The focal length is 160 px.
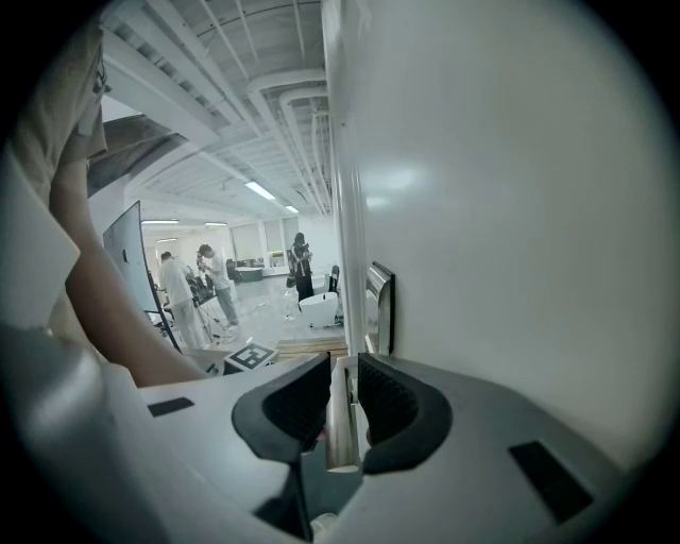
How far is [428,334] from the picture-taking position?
0.086 m

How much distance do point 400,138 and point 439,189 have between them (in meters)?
0.058

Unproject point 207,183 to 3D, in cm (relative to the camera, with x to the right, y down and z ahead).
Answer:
(-238.2, -162.0, 210.9)

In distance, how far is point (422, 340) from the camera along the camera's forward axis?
9.4 cm

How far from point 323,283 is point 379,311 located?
374.6 cm

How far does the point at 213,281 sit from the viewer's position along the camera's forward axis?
8.185 feet

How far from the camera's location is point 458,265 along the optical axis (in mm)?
58

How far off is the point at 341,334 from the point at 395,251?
249.8 centimetres

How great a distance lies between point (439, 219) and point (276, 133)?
179.1 centimetres

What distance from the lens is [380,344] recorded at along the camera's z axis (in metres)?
0.160

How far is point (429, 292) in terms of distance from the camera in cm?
8.4

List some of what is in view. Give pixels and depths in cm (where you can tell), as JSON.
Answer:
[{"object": "lock plate", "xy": [380, 309], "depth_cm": 15.1}, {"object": "silver door handle", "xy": [340, 423]}]

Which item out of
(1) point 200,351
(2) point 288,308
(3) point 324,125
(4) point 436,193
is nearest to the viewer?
(4) point 436,193

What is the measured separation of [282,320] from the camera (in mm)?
3060

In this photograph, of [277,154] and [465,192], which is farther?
[277,154]

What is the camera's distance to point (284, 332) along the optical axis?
103.28 inches

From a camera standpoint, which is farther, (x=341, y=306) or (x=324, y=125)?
(x=341, y=306)

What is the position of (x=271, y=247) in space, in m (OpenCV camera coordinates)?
(-2.236, -0.874, 4.768)
